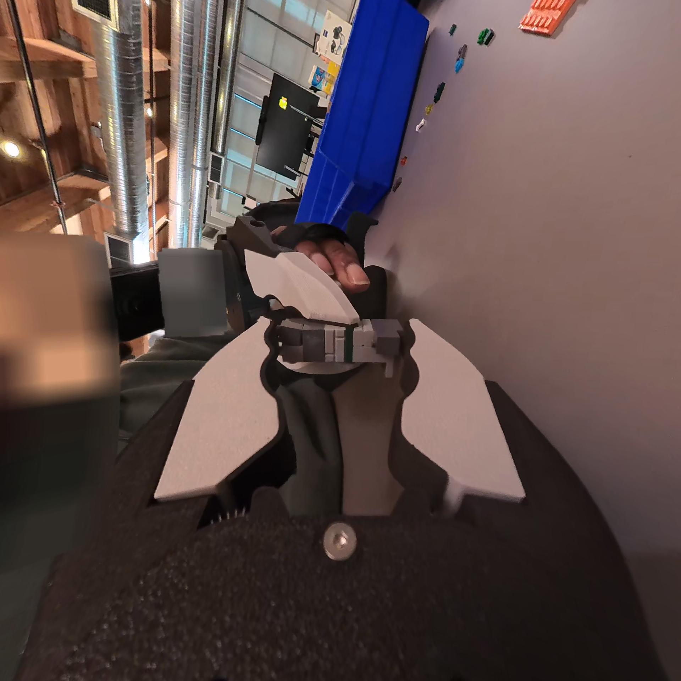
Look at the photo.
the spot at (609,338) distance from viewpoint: 0.102 m
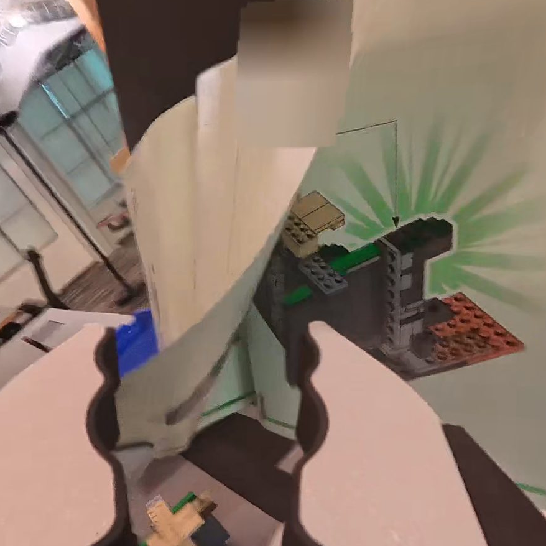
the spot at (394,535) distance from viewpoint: 0.069 m
